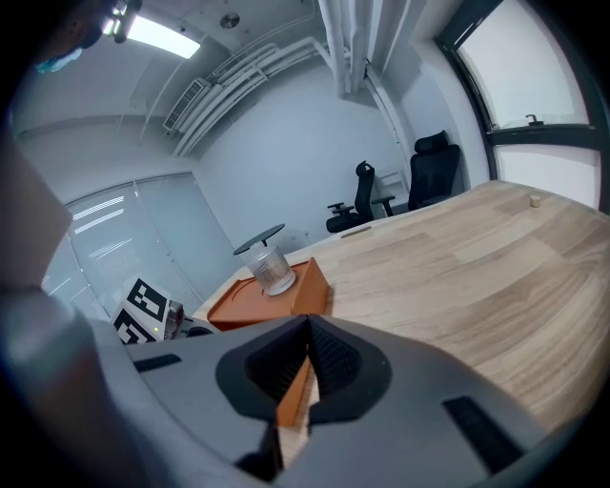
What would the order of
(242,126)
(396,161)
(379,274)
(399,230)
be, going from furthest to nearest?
(242,126), (396,161), (399,230), (379,274)

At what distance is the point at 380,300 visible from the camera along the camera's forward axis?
21.9 cm

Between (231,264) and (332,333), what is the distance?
271.7cm

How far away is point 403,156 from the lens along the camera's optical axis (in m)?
1.291

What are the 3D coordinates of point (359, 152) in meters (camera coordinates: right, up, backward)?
(0.693, 1.198, -1.661)

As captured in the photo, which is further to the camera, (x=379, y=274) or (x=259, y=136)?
(x=259, y=136)

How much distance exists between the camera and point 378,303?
217 millimetres

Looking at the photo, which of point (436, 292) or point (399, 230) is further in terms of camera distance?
point (399, 230)

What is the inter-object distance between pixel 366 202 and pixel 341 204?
45.6 centimetres

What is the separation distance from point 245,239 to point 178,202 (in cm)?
128.8

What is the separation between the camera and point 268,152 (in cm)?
191.3

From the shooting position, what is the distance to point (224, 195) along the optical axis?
7.484ft

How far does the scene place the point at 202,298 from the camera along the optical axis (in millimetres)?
1760

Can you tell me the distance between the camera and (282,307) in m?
0.214

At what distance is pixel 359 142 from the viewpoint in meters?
1.609

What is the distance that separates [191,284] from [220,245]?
84.5cm

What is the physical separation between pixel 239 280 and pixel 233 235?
2443 millimetres

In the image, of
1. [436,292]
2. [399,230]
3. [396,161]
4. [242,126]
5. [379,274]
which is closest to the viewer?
[436,292]

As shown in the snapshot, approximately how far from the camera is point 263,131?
5.884 feet

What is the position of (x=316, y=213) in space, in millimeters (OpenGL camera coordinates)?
(145, 435, -2155)

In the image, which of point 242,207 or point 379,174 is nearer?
point 379,174

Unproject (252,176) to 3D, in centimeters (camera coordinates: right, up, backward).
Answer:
(-87.7, 104.6, -209.0)

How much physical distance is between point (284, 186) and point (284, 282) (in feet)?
6.743
